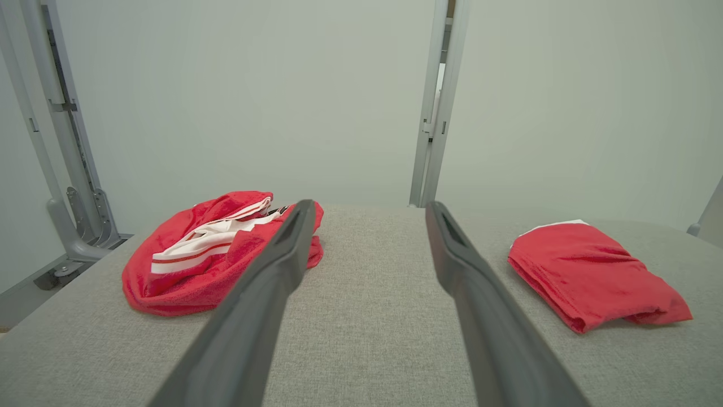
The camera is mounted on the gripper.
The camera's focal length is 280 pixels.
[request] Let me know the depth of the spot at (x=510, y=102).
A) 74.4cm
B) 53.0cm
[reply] A
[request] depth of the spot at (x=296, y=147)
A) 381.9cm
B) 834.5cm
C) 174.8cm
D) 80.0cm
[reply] D
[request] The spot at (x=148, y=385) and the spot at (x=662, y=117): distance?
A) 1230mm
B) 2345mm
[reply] A
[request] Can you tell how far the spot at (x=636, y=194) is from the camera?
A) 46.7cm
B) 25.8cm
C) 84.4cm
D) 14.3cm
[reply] C
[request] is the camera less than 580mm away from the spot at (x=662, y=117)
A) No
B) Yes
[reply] A
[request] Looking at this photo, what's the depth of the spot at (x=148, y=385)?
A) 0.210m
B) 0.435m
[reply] A
